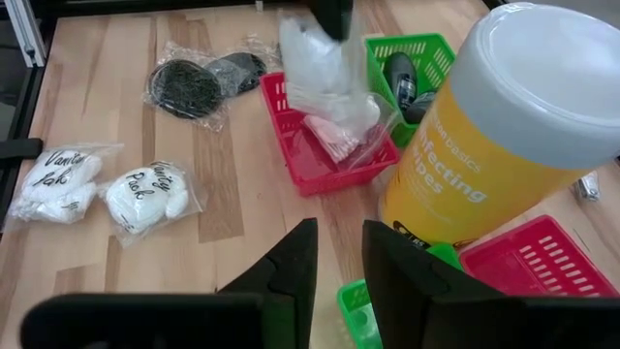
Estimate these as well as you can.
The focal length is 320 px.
[request] Must the end effector translate rightward to align with the green basket located at [424, 47]?
(A) Yes
(B) No
[reply] (A) Yes
[request] Left or right: which way must the jaws travel to line up with the red basket located at [297, 145]?
(A) left
(B) right
[reply] (A) left
[request] Please estimate how far the green basket located at [424, 47] lies ahead of the gripper tips along its pointing axis.
(A) 20.4 centimetres
(B) 37.6 centimetres
(C) 11.0 centimetres
(D) 6.0 centimetres
[reply] (B) 37.6 centimetres
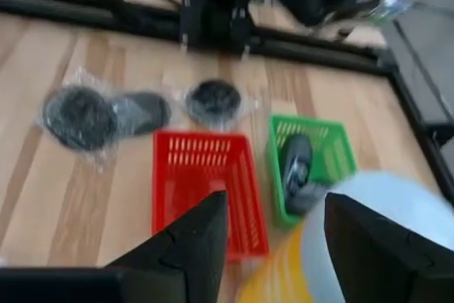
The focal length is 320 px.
[request] Must the end effector translate rightward to align with the red basket located at [202, 161]?
(A) No
(B) Yes
[reply] (A) No
[request] Left or right: which way must the jaws travel to line up with the green basket located at [332, 162]?
(A) right
(B) left
[reply] (A) right
[request] Please estimate how far the green basket located at [332, 162] lies ahead of the gripper tips along its pointing axis.
(A) 61.7 centimetres
(B) 117.3 centimetres
(C) 32.5 centimetres
[reply] (C) 32.5 centimetres
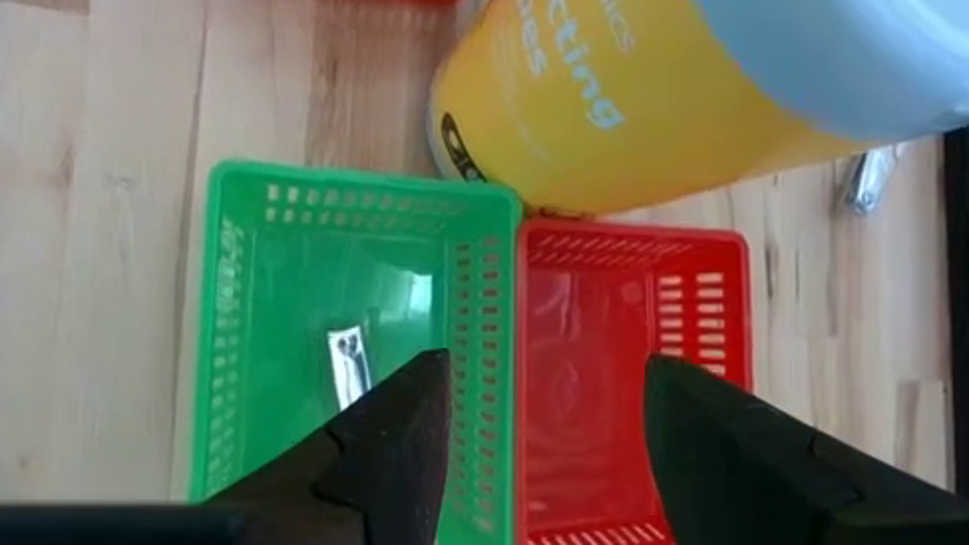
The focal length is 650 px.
[request] Must the end effector translate rightward to align with the red basket located at [633, 289]?
(A) Yes
(B) No
[reply] (A) Yes
[request] Left or right: which way must the jaws travel to line up with the green basket located at [347, 249]?
(A) right
(B) left
[reply] (B) left
[request] Please estimate how far the red basket located at [633, 289] lies ahead of the gripper tips along its pointing axis.
(A) 21.0 centimetres
(B) 43.0 centimetres
(C) 10.3 centimetres
[reply] (A) 21.0 centimetres
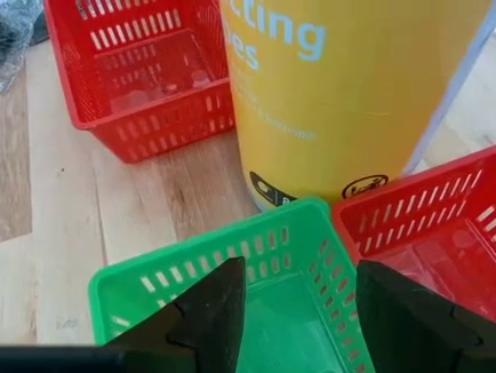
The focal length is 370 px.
[request] Must the end effector translate rightward to align with the red basket located at [479, 224]?
(A) No
(B) Yes
[reply] (B) Yes
[request] Please estimate how far the green basket located at [304, 354] lies ahead of the gripper tips along its pointing axis.
(A) 13.8 centimetres
(B) 6.0 centimetres
(C) 9.1 centimetres
(D) 21.0 centimetres
[reply] (B) 6.0 centimetres
